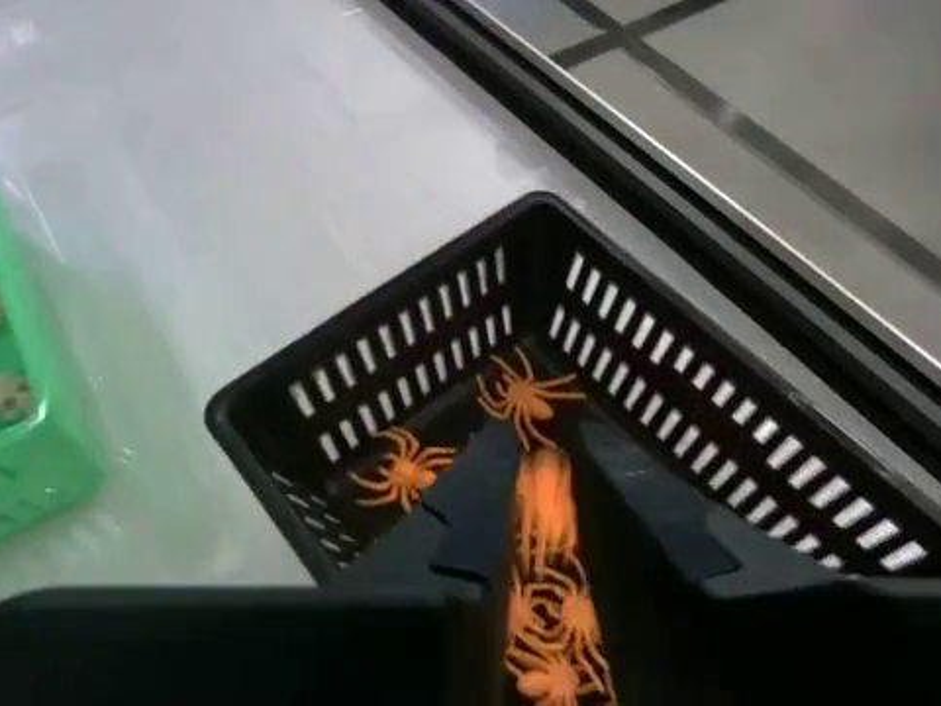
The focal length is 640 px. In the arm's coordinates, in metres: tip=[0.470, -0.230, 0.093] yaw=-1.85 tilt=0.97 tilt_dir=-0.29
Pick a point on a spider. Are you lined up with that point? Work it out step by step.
Spider: at (520, 404)
Spot straight below the gripper: (532, 589)
Gap right in the picture ~ -0.002 m
Gap up in the picture ~ 0.057 m
Picture right, in the arm's axes = (cos(yaw), sin(yaw)) = (cos(-1.85), sin(-1.85)) = (-0.276, -0.961)
Picture up, in the arm's axes = (-sin(yaw), cos(yaw)) = (0.961, -0.276)
Move = gap right * picture right + gap up * picture up = -0.002 * (-0.276, -0.961) + 0.057 * (0.961, -0.276) = (0.055, -0.014) m
Target = tip + move = (0.470, -0.230) + (0.055, -0.014) = (0.525, -0.244) m
Length of the move = sqrt(0.055**2 + (-0.014)**2) = 0.057 m
Lined up (within 0.02 m)? 0.057 >= 0.02, so no
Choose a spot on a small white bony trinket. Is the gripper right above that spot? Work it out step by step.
Small white bony trinket: at (4, 393)
Spot straight below the gripper: (532, 589)
Gap right in the picture ~ -0.160 m
Gap up in the picture ~ 0.054 m
Picture right, in the arm's axes = (cos(yaw), sin(yaw)) = (cos(-1.85), sin(-1.85)) = (-0.276, -0.961)
Picture up, in the arm's axes = (-sin(yaw), cos(yaw)) = (0.961, -0.276)
Move = gap right * picture right + gap up * picture up = -0.160 * (-0.276, -0.961) + 0.054 * (0.961, -0.276) = (0.096, 0.139) m
Target = tip + move = (0.470, -0.230) + (0.096, 0.139) = (0.566, -0.091) m
Length of the move = sqrt(0.096**2 + 0.139**2) = 0.169 m
Lined up (within 0.02 m)? 0.169 >= 0.02, so no
